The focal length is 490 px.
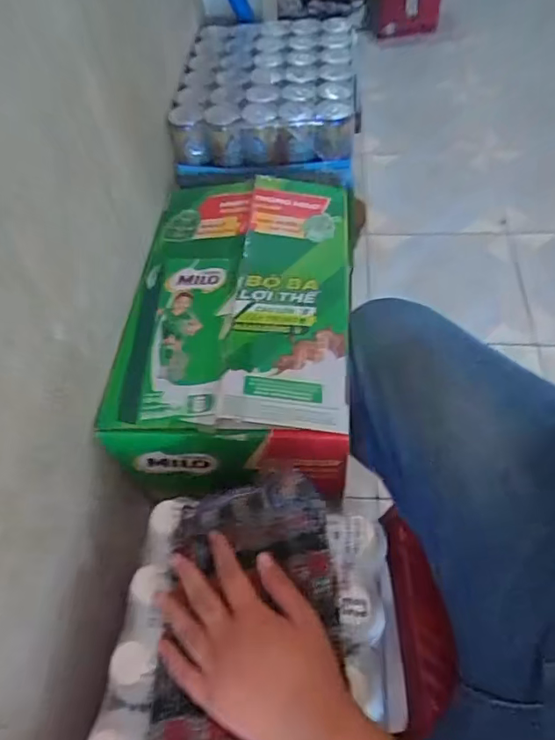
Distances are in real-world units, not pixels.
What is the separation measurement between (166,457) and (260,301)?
19.8 cm

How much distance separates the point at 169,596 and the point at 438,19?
8.522ft

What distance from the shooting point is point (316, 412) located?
18.63 inches

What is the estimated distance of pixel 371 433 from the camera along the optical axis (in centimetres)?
57.4

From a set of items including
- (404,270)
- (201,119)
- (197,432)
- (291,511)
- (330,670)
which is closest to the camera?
(330,670)

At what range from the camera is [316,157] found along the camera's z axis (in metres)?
0.691

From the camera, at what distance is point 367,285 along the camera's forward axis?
139.6 cm

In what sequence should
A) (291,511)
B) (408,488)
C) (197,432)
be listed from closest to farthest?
(291,511), (197,432), (408,488)

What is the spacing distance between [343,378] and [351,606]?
20.9 cm

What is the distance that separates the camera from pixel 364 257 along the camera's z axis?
1.387m

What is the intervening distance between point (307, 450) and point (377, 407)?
0.436 ft

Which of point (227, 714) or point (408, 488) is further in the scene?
point (408, 488)

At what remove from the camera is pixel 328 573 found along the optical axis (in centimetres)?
39.1

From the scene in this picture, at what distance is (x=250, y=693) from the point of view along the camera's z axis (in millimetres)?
327

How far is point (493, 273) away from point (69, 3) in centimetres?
127.2

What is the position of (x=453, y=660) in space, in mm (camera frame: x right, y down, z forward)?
(165, 272, 456)

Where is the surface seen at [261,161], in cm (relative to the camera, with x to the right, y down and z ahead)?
(-2.4, -30.7, 71.7)

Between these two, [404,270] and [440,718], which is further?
[404,270]

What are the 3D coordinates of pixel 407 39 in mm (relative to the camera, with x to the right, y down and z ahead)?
(529, -1339, 1977)

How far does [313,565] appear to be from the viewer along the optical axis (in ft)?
1.283

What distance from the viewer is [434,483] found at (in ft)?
1.747

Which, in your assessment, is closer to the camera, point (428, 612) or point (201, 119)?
point (428, 612)

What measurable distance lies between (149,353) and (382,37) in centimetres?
178.8
